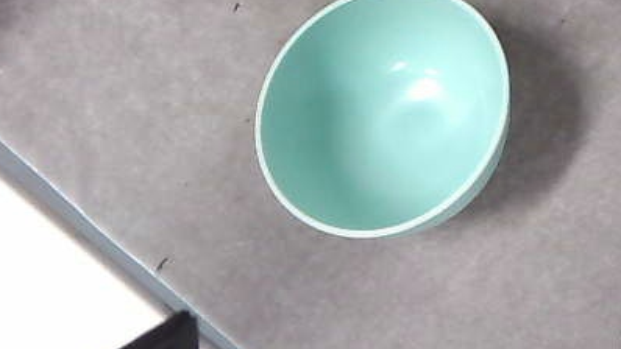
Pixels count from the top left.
If you want to line up with the bowl at pixel x=383, y=109, is it a left or a right move? Answer in a sentence.
Answer: It's left for the bowl at pixel x=383, y=109.
The bowl at pixel x=383, y=109 — how far ahead of the fingertips along the approach axis? Answer in a sentence.
Answer: It's 9.7 in.
